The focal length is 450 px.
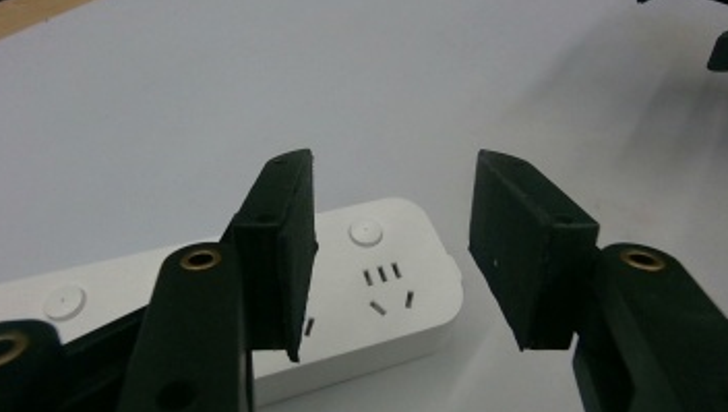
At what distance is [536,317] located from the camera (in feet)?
0.277

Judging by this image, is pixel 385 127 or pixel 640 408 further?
pixel 385 127

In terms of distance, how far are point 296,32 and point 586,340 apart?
13.45 inches

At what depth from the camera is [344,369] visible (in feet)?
0.597

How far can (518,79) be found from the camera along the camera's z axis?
1.091 feet

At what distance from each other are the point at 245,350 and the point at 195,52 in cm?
33.0

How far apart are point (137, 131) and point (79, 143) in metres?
0.035

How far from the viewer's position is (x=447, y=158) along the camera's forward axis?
279 millimetres

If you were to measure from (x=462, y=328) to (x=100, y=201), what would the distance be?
0.678 feet

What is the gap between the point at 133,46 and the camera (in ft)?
1.133

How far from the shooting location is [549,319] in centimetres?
8.5

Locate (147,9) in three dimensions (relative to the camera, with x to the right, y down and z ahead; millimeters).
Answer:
(-186, -170, 382)

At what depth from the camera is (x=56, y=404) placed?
60mm

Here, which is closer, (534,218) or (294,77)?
(534,218)

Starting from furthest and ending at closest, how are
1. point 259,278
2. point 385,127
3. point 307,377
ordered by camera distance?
1. point 385,127
2. point 307,377
3. point 259,278

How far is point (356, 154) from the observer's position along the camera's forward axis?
27.8 centimetres

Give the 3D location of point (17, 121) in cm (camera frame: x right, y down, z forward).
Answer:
(-22.7, -5.6, 28.9)

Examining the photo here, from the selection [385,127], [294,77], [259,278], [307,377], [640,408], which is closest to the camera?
[640,408]

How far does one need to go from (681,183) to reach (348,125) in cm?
20.9

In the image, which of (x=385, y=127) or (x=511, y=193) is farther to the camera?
(x=385, y=127)

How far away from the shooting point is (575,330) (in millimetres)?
85

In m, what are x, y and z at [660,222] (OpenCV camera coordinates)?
(0.168, 0.009, 0.253)

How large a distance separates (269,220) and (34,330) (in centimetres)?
3.8
